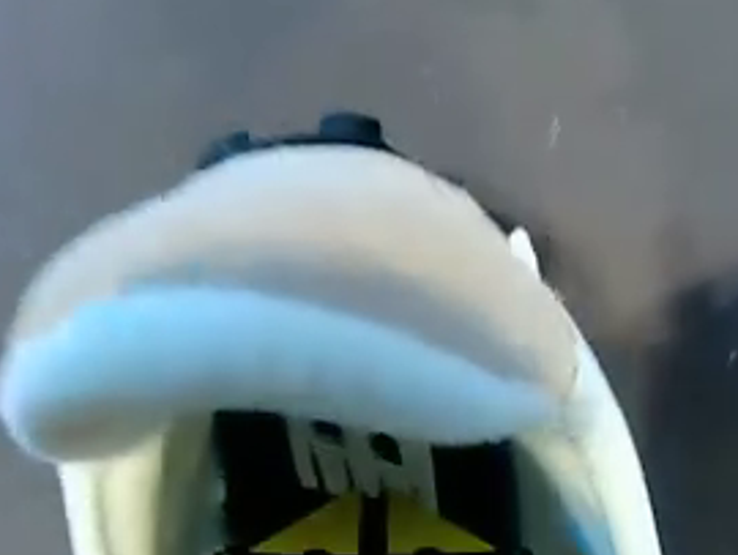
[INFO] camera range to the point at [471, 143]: 154 millimeters.
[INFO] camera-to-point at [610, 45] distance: 152 millimeters.
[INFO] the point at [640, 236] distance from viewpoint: 148 millimeters.
